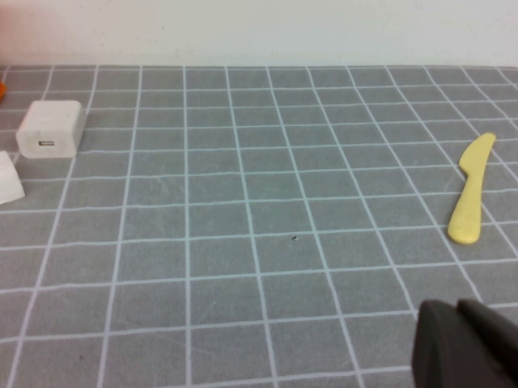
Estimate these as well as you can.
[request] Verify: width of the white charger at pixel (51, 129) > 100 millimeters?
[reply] no
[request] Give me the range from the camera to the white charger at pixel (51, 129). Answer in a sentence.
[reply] From where the picture was taken, the white charger at pixel (51, 129) is about 425 millimeters away.
